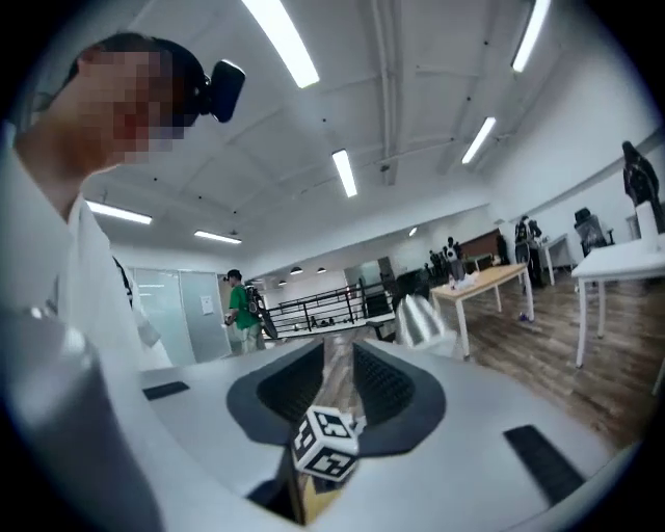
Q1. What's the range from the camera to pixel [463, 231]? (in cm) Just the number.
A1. 454

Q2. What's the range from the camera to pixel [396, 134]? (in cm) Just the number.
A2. 241

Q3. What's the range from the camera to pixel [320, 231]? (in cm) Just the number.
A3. 446

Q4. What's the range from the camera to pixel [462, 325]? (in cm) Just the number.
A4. 138

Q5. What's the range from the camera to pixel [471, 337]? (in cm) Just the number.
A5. 164

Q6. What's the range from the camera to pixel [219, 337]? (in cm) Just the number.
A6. 346

